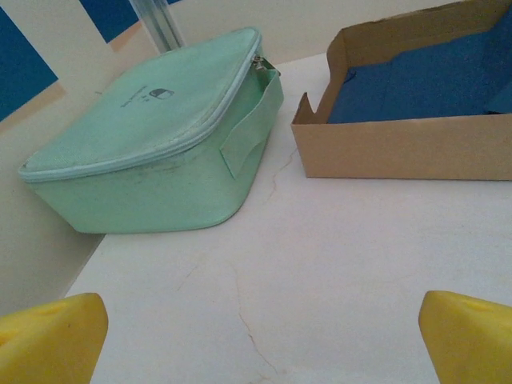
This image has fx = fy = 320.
Up or down from the gripper's aim in the wrist cam: how far to the cardboard box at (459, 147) in centimeters?
Answer:
0.8 up
Would the hand remain short of the green pouch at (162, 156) following a 20 cm forward move along its axis? Reply YES or NO.
Answer:
NO
left/right distance from the fingertips to the cardboard box
Give it in centimeters.
Answer:
13.5 right
Looking at the gripper, is the green pouch off to its left or its right?
Answer:
left
What forward advance puts the fingertips level with the cardboard box in centimeters?
Answer:
13.5
